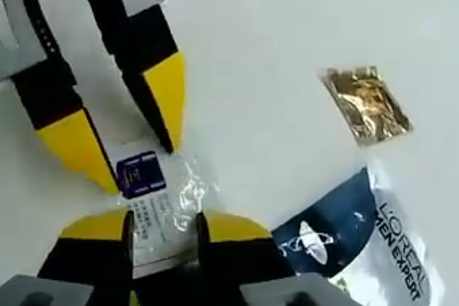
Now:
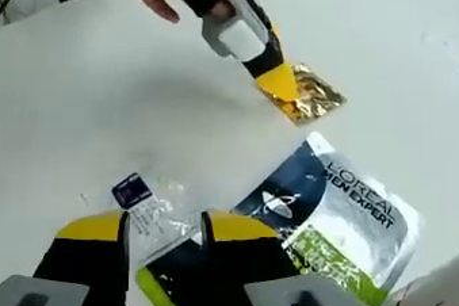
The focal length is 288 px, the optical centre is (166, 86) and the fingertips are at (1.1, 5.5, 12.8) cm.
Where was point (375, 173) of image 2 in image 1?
[421, 229]
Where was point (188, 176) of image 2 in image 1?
[219, 175]
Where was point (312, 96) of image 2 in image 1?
[380, 111]
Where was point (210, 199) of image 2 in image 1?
[235, 209]
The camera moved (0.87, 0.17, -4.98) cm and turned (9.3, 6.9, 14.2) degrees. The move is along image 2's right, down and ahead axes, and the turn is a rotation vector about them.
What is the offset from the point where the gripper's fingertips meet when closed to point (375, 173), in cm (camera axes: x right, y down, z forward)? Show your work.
Same point in image 1: (421, 229)
Lens distortion: too large to triangulate
Estimated depth ≈ 16.0 cm
Right of the camera ≈ 15.1 cm
Down from the camera ≈ 6.3 cm
From the fingertips = (right, down, depth) − fingertips = (15.1, 6.3, 16.0) − (1.1, 5.5, 12.8) = (14.0, 0.8, 3.2) cm
Is that point where the fingertips would close? no
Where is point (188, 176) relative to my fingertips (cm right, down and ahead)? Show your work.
Same point in image 1: (219, 175)
Lens distortion: small
Without the rotation = (219, 175) rotated by (-9.3, -6.9, -14.2) degrees = (213, 214)
Parallax in y = 214 − 176 = 38 px
Pixels from centre = 214 − 86 = 128 px
Depth = (focal length × move down − pixels from centre × move ahead) ÷ parallax = (288 × 0.17 − 128 × (-4.98)) ÷ 38 = (48.96 − (-637.44)) ÷ 38 = 686.4 ÷ 38 = 18.1 cm
Right of the camera ≈ 1.5 cm
Down from the camera ≈ 5.9 cm
From the fingertips = (right, down, depth) − fingertips = (1.5, 5.9, 18.1) − (1.1, 5.5, 12.8) = (0.4, 0.4, 5.3) cm
Is that point where the fingertips would close? no
